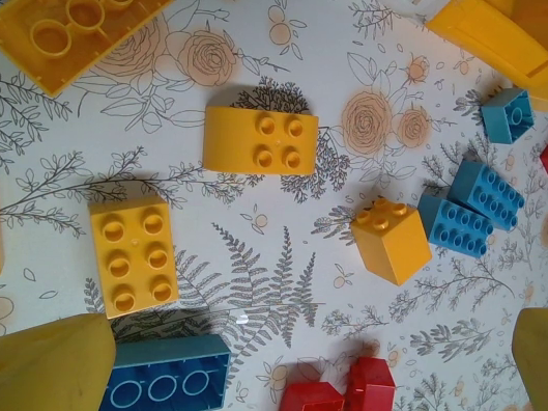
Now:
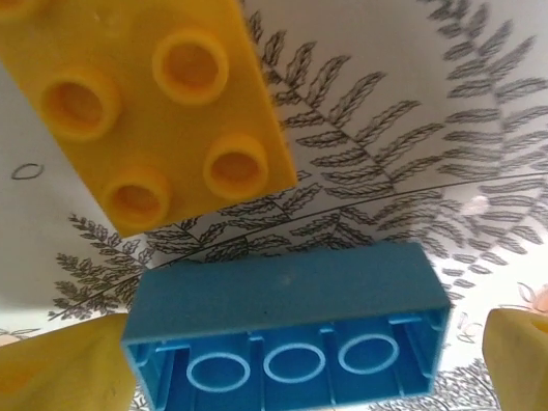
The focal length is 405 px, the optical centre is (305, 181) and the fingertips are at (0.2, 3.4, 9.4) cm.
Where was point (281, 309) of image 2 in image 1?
[161, 356]
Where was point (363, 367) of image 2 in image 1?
[192, 391]
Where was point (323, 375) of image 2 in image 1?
[173, 400]
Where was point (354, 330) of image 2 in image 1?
[191, 368]
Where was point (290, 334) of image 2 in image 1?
[164, 369]
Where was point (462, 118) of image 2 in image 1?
[237, 280]
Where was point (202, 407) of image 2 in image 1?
out of view
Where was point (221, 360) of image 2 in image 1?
[129, 385]
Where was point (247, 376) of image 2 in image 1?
[139, 396]
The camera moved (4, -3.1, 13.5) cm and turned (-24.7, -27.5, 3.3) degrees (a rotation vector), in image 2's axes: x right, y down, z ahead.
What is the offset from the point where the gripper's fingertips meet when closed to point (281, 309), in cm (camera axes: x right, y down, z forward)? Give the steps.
Same point in image 1: (161, 356)
Lens distortion: small
With the camera's turn undone = (161, 356) rotated by (24.7, 27.5, -3.3) degrees = (372, 167)
Disparity in y = 167 - 309 = -142 px
Pixels from centre = 167 - 181 = -14 px
Depth = (focal length * move down - pixels from centre * move ahead) / disparity = (405 * (-3.1) - (-14) * 13.5) / (-142) = (-1255.5 - (-189)) / (-142) = -1066.5 / (-142) = 7.5 cm
Right of the camera = (x - centre x) * depth / focal length = (281 - 305) * 7.5 / 405 = -0.4 cm
Down from the camera = (y - centre y) * depth / focal length = (309 - 181) * 7.5 / 405 = 2.4 cm
Offset = (right, down, depth) - fingertips = (-0.4, 2.4, 7.5) - (0.2, 3.4, 9.4) = (-0.6, -1.0, -1.9) cm
Between the fingers? maybe
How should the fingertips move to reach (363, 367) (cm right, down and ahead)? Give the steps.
Same point in image 1: (192, 391)
Lens distortion: small
With the camera's turn undone = (192, 391) rotated by (24.7, 27.5, -3.3) degrees = (401, 197)
Disparity in y = 197 - 367 = -170 px
Pixels from centre = 197 - 181 = 16 px
Depth = (focal length * move down - pixels from centre * move ahead) / disparity = (405 * (-3.1) - 16 * 13.5) / (-170) = (-1255.5 - 216) / (-170) = -1471.5 / (-170) = 8.7 cm
Right of the camera = (x - centre x) * depth / focal length = (363 - 305) * 8.7 / 405 = 1.2 cm
Down from the camera = (y - centre y) * depth / focal length = (367 - 181) * 8.7 / 405 = 4.0 cm
Offset = (right, down, depth) - fingertips = (1.2, 4.0, 8.7) - (0.2, 3.4, 9.4) = (1.0, 0.6, -0.7) cm
Between the fingers? yes
